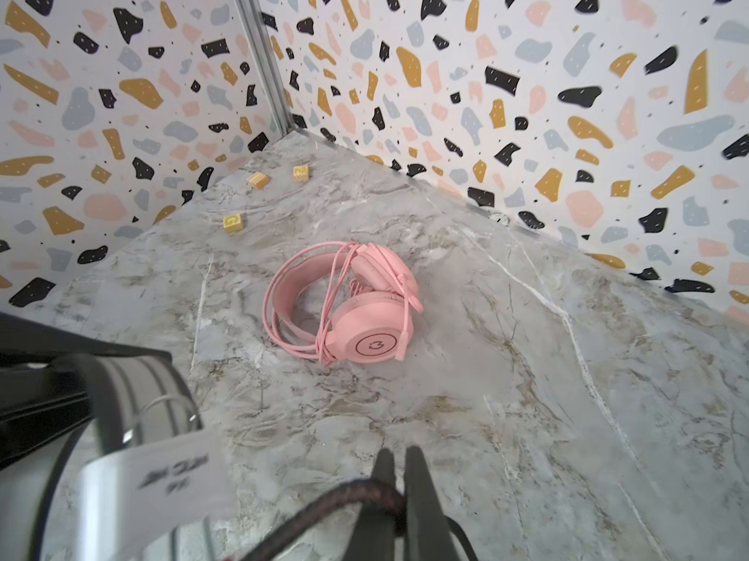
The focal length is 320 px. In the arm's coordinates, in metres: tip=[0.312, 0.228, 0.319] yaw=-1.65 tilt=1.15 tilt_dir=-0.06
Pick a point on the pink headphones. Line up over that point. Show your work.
Pink headphones: pixel (367, 333)
Going straight down, the gripper lands at: (409, 530)
Offset right in the image ≈ -0.041 m
Offset up in the image ≈ 0.167 m
Image right, in the arm's axes = (cos(yaw), sin(yaw)) = (cos(-1.65), sin(-1.65)) = (-0.079, -0.997)
Image up, in the arm's axes = (-sin(yaw), cos(yaw)) = (0.997, -0.079)
Move = offset right × image right + offset up × image up = -0.041 × (-0.079, -0.997) + 0.167 × (0.997, -0.079) = (0.170, 0.028) m
Target = tip + move = (0.312, 0.228) + (0.170, 0.028) = (0.482, 0.256) m
Distance to move = √(0.170² + 0.028²) = 0.172 m
Lined up to begin with (within 0.02 m)? 0.172 ≥ 0.02, so no
